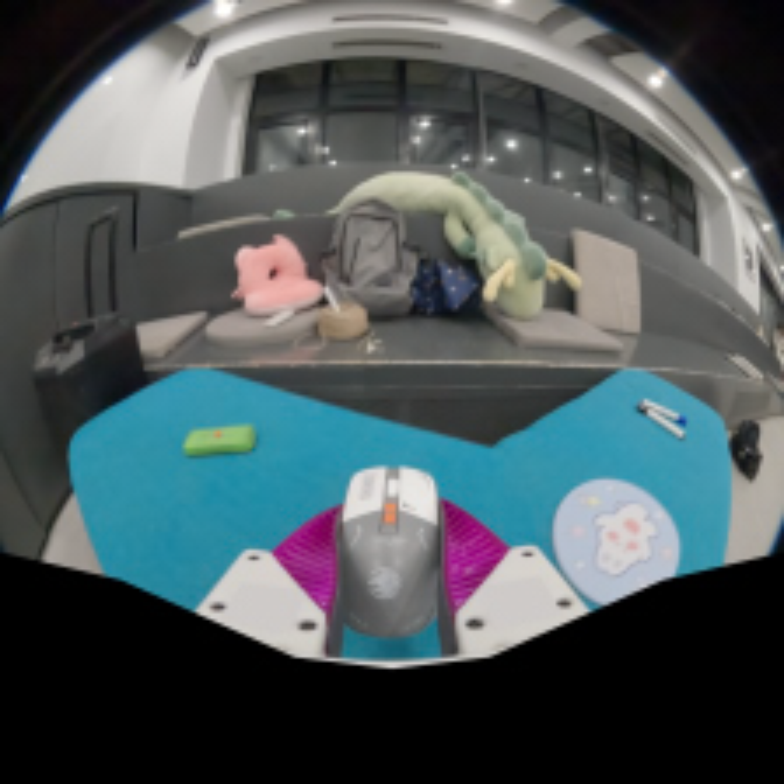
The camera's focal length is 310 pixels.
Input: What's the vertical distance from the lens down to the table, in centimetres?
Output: 25.4 cm.
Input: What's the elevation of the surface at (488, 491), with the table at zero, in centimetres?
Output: 0.0 cm.
